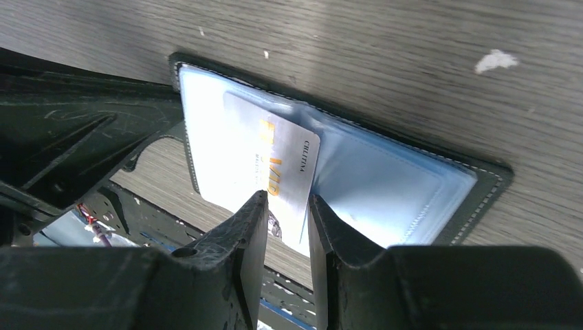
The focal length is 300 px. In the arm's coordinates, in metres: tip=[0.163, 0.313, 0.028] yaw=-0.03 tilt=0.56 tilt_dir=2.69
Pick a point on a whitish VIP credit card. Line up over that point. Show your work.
Whitish VIP credit card: pixel (266, 155)
Where the gripper would land: (295, 189)
Gap right in the picture ~ -0.018 m
Gap up in the picture ~ 0.015 m
Picture right, in the arm's axes = (cos(yaw), sin(yaw)) = (cos(-0.03), sin(-0.03)) = (1.000, -0.030)
Picture up, in the arm's axes = (-sin(yaw), cos(yaw)) = (0.030, 1.000)
Move = gap right * picture right + gap up * picture up = -0.018 * (1.000, -0.030) + 0.015 * (0.030, 1.000) = (-0.018, 0.016) m
New position = tip + move = (0.163, 0.313) + (-0.018, 0.016) = (0.145, 0.329) m
Length of the move = sqrt((-0.018)**2 + 0.016**2) = 0.024 m
Lined up already (within 0.02 m)? 0.024 >= 0.02, so no
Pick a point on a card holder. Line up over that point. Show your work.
Card holder: pixel (408, 188)
Where the gripper would land: (295, 189)
Gap right in the picture ~ 0.051 m
Gap up in the picture ~ 0.022 m
Picture right, in the arm's axes = (cos(yaw), sin(yaw)) = (cos(-0.03), sin(-0.03)) = (1.000, -0.030)
Picture up, in the arm's axes = (-sin(yaw), cos(yaw)) = (0.030, 1.000)
Move = gap right * picture right + gap up * picture up = 0.051 * (1.000, -0.030) + 0.022 * (0.030, 1.000) = (0.052, 0.020) m
New position = tip + move = (0.163, 0.313) + (0.052, 0.020) = (0.215, 0.333) m
Length of the move = sqrt(0.052**2 + 0.020**2) = 0.056 m
Lined up already (within 0.02 m)? 0.056 >= 0.02, so no
